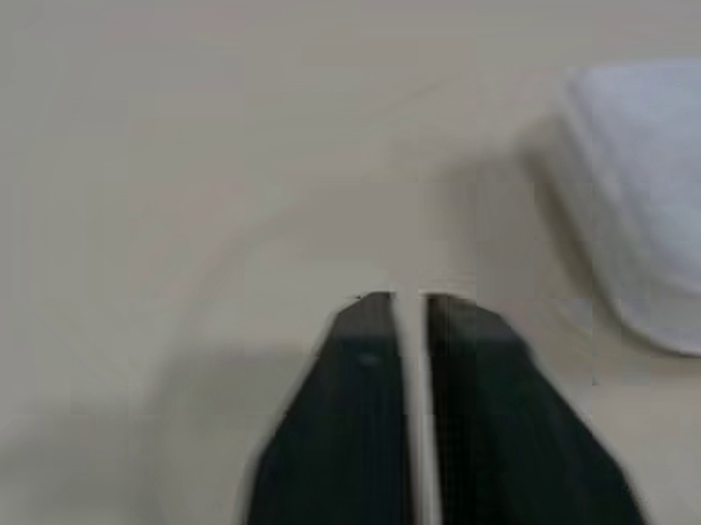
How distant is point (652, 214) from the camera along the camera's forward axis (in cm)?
14.3

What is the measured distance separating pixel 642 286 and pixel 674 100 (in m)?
0.052

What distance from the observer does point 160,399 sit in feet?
0.511

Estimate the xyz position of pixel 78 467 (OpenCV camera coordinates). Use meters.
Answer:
(-0.055, 0.042, 0.144)

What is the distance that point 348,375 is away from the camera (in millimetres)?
76

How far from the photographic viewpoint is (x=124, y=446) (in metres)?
0.148

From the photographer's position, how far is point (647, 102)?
0.167 meters

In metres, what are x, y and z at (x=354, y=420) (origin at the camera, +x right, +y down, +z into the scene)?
(0.000, 0.016, 0.070)

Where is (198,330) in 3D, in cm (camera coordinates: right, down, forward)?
(-3.6, 1.6, 16.7)

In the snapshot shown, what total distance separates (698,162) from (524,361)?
99mm

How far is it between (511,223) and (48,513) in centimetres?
12.6

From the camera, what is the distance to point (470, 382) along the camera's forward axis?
2.88 inches

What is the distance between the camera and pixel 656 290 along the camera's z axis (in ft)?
0.460

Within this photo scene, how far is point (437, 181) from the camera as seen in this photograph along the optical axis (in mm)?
198

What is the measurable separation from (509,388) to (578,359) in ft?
0.292

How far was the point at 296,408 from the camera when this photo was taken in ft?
0.239
